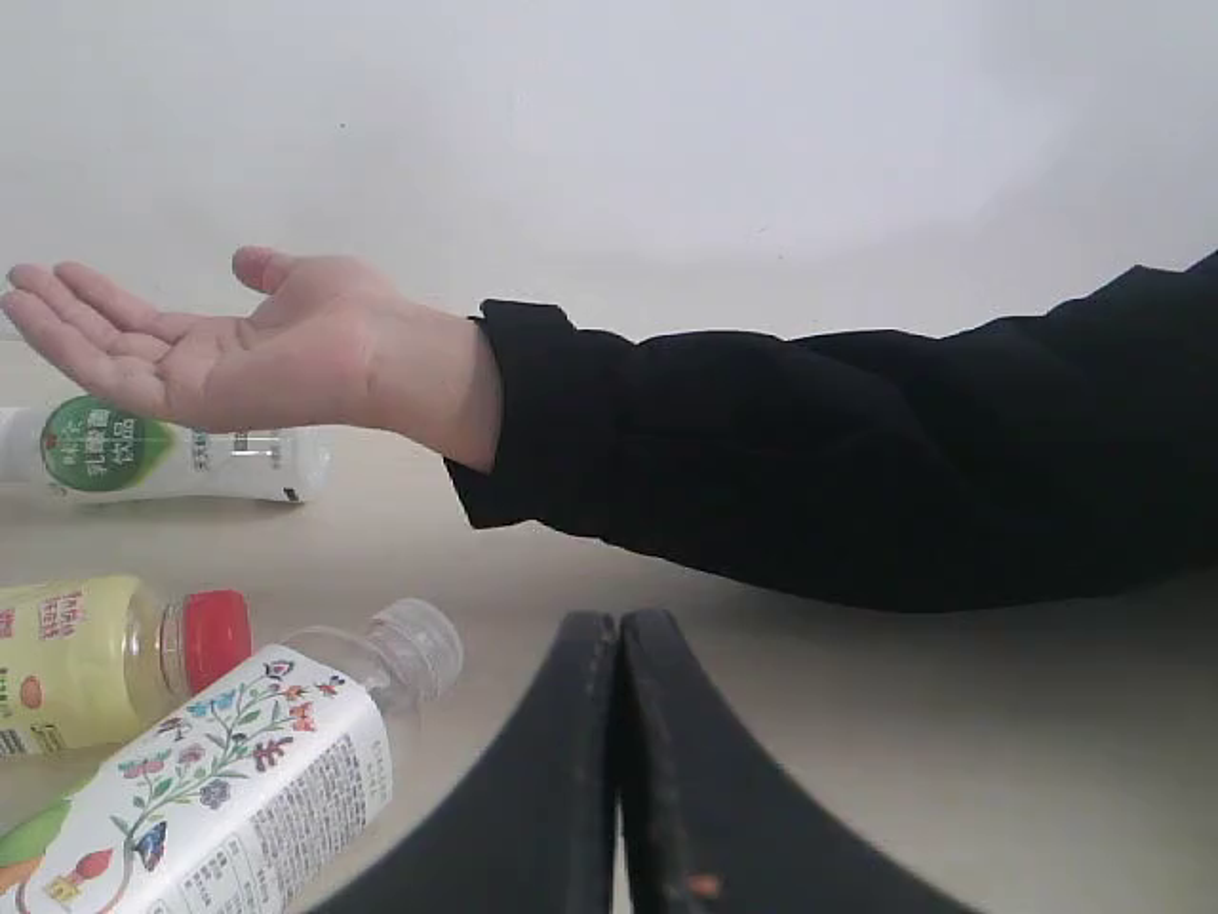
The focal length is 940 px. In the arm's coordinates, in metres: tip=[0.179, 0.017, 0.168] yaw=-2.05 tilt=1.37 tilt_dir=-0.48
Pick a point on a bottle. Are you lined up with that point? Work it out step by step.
Bottle: pixel (221, 817)
Spot straight below the gripper: below the image
Error right in the image ≈ -0.099 m
Error up in the image ≈ 0.074 m
Image right, in the arm's axes = (cos(yaw), sin(yaw)) = (cos(-2.05), sin(-2.05)) = (-0.461, -0.887)
Image up, in the arm's axes = (-sin(yaw), cos(yaw)) = (0.887, -0.461)
Move = error right · image right + error up · image up = -0.099 · (-0.461, -0.887) + 0.074 · (0.887, -0.461) = (0.111, 0.054) m
Target = tip + move = (0.179, 0.017) + (0.111, 0.054) = (0.290, 0.071) m
Distance to move = √(0.111² + 0.054²) = 0.123 m
Lined up (within 0.02 m)? 0.123 ≥ 0.02, so no
